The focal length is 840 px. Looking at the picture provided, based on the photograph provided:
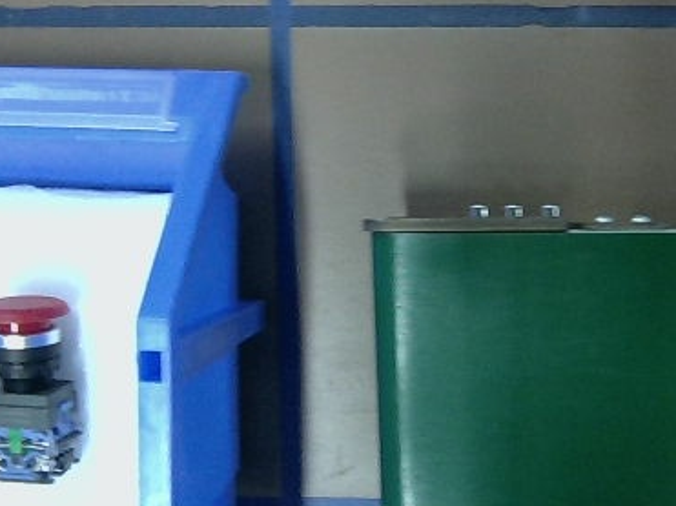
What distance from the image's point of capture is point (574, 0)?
38.5 centimetres

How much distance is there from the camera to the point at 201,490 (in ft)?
1.154

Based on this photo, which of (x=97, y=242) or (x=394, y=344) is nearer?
(x=394, y=344)

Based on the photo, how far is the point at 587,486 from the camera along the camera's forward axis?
32.9 centimetres

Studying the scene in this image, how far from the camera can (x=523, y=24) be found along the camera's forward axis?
1.275 feet

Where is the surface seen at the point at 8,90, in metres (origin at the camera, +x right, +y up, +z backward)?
(-0.136, 0.068, -0.369)

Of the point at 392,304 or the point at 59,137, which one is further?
the point at 59,137

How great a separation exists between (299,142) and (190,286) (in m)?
0.116

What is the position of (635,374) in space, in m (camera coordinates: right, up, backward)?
(0.118, -0.048, -0.324)

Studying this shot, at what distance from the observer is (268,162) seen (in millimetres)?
409

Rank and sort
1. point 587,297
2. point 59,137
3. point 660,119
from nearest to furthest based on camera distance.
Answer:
1. point 587,297
2. point 59,137
3. point 660,119

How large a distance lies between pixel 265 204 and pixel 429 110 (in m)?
0.090

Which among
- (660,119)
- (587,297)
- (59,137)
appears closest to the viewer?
(587,297)

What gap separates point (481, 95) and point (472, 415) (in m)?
0.152

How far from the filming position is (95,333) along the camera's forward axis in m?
0.398

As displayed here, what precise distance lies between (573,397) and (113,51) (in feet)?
0.872

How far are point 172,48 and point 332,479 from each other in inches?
8.72

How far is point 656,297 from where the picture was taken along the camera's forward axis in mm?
321

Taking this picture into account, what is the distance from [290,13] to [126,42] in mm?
79

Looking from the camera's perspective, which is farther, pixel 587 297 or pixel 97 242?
pixel 97 242

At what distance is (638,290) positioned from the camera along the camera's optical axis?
1.056 feet

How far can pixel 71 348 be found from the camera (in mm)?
399

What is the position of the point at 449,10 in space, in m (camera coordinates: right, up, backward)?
(0.052, 0.113, -0.393)
